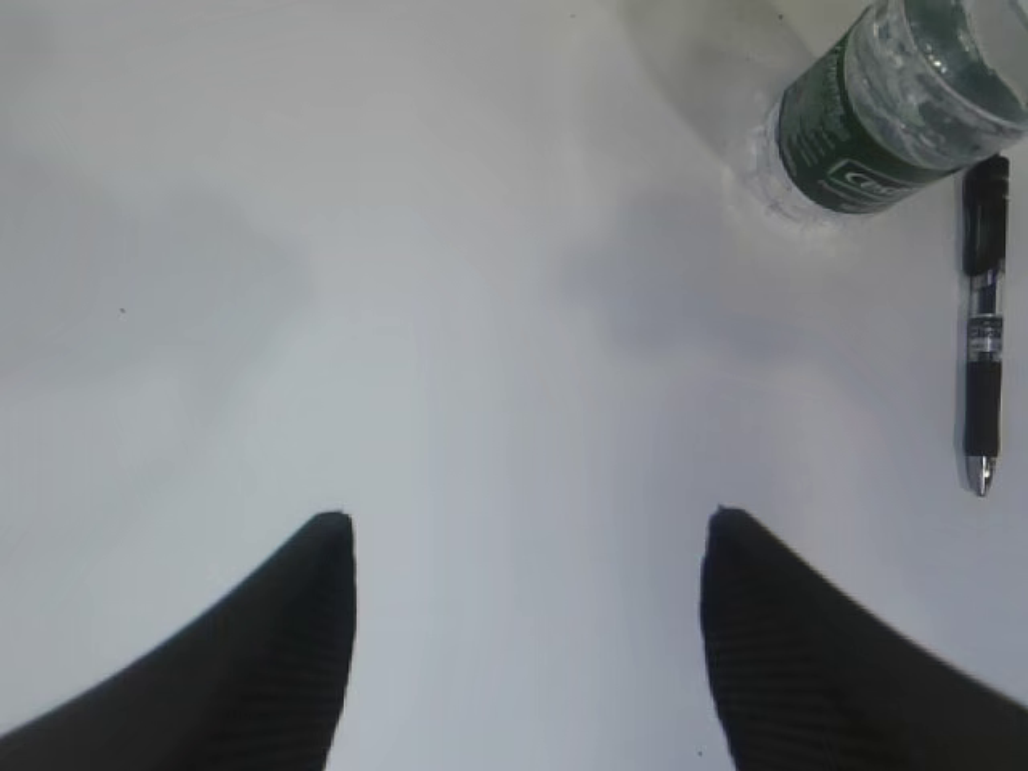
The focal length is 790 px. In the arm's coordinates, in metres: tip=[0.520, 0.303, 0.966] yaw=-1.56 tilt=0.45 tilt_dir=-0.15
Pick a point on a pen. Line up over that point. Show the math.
Pen: at (987, 183)
Going straight down, the gripper lands at: (484, 479)
Error right in the picture: about 0.204 m
Error up in the picture: about 0.122 m
Picture right, in the arm's axes = (cos(yaw), sin(yaw)) = (cos(-1.56), sin(-1.56)) = (0.011, -1.000)
Picture up, in the arm's axes = (-sin(yaw), cos(yaw)) = (1.000, 0.011)
Move = error right * picture right + error up * picture up = 0.204 * (0.011, -1.000) + 0.122 * (1.000, 0.011) = (0.124, -0.203) m
New position = tip + move = (0.520, 0.303) + (0.124, -0.203) = (0.644, 0.100) m
Length of the move = sqrt(0.124^2 + (-0.203)^2) = 0.238 m
Lined up before the move (within 0.02 m)? 0.238 >= 0.02, so no
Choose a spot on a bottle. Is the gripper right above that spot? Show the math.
Bottle: at (916, 97)
Going straight down, the gripper lands at: (484, 479)
Error right in the picture: about 0.118 m
Error up in the picture: about 0.116 m
Picture right, in the arm's axes = (cos(yaw), sin(yaw)) = (cos(-1.56), sin(-1.56)) = (0.011, -1.000)
Picture up, in the arm's axes = (-sin(yaw), cos(yaw)) = (1.000, 0.011)
Move = error right * picture right + error up * picture up = 0.118 * (0.011, -1.000) + 0.116 * (1.000, 0.011) = (0.117, -0.117) m
New position = tip + move = (0.520, 0.303) + (0.117, -0.117) = (0.637, 0.186) m
Length of the move = sqrt(0.117^2 + (-0.117)^2) = 0.165 m
Lined up (within 0.02 m)? 0.165 >= 0.02, so no
